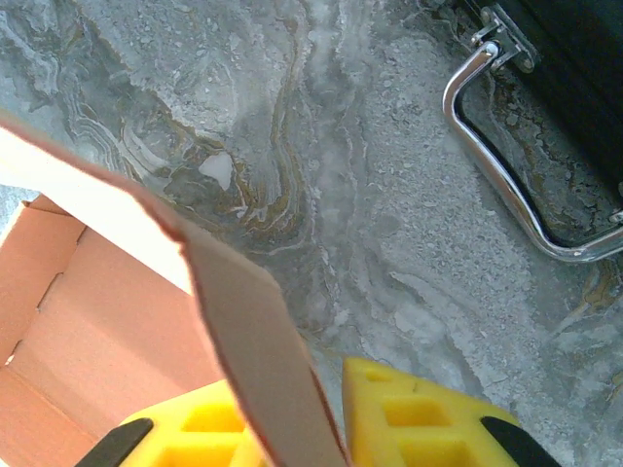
Quick one: depth of point (x=466, y=140)?
a) 11.6 cm
b) 18.3 cm

b

I'd like the distance from the camera to point (x=579, y=416).
a) 16.9 cm
b) 3.6 cm
c) 7.8 cm

a

Quick one: depth of point (x=212, y=115)?
a) 64.7 cm
b) 12.5 cm
c) 21.6 cm
d) 37.3 cm

c

Range to point (x=235, y=78)?
a) 8.7 cm
b) 13.7 cm
c) 21.6 cm

c

